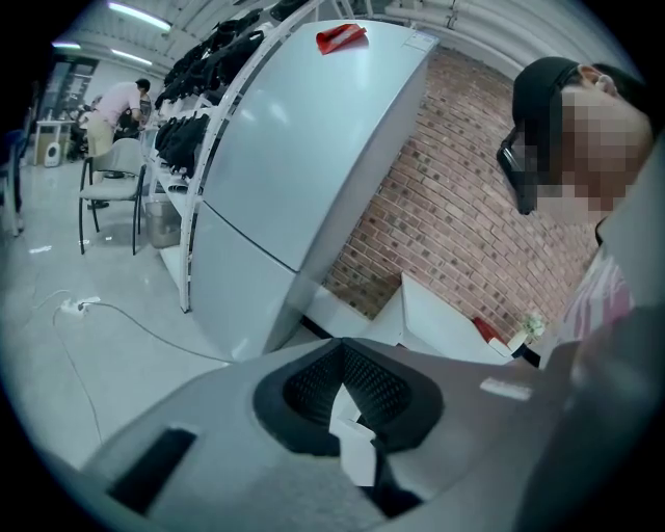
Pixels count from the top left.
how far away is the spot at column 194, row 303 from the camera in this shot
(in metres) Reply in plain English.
It's 0.647 m away.
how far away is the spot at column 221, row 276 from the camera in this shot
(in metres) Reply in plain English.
It's 0.509 m away.
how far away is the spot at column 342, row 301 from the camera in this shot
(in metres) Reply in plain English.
It's 1.061 m away.
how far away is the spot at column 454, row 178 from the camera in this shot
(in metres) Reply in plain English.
It's 0.699 m away.
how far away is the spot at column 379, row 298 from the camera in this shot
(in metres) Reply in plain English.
It's 0.976 m away.
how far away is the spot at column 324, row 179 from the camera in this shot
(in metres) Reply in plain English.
It's 0.334 m away.
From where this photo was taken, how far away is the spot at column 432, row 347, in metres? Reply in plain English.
It's roughly 0.340 m from the lens.
